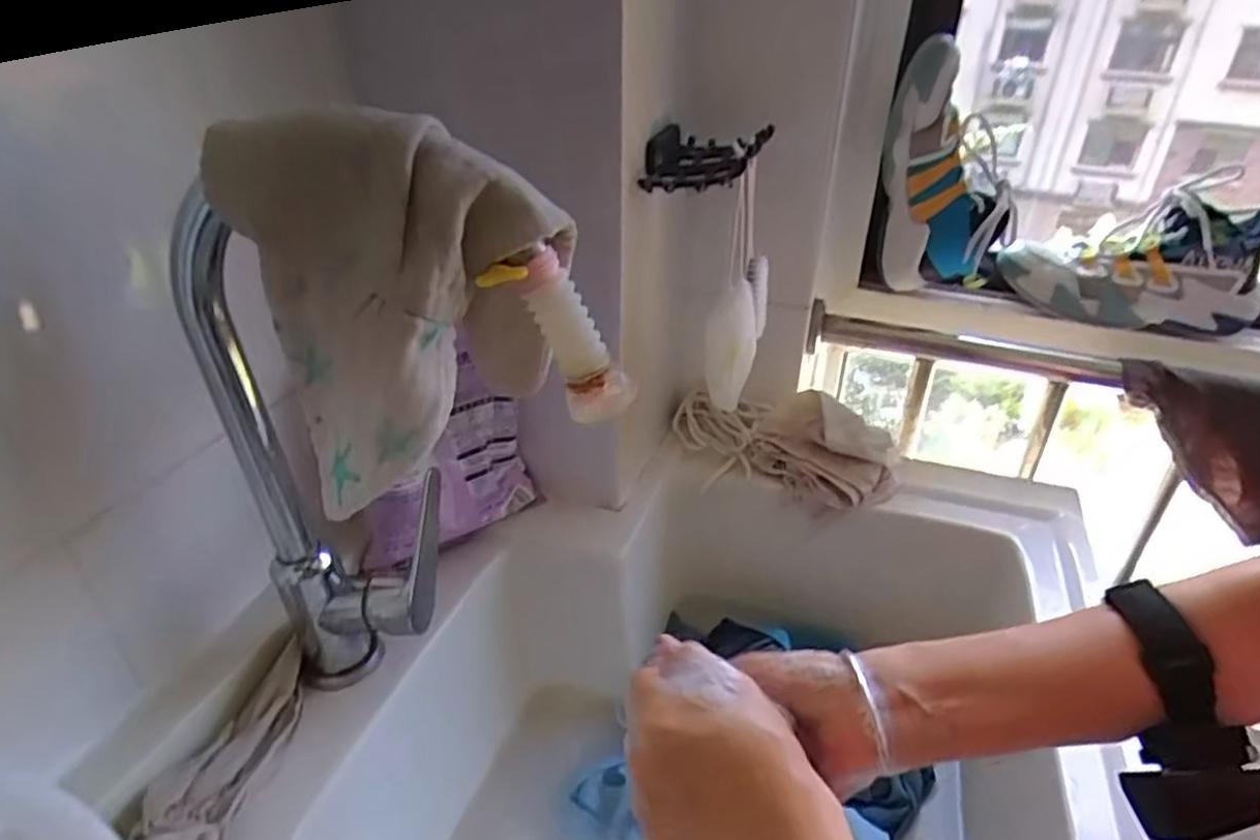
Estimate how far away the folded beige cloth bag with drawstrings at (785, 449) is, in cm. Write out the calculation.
Edges: (675, 412), (897, 484)
True size ≈ 23.3 cm
Size in the image = sqrt((897 - 675)^2 + (484 - 412)^2) = 233 px
Focal length ≈ 720 px
Depth = focal length * true size / size in the image = 720 * 23.3 / 233 = 72.0 cm
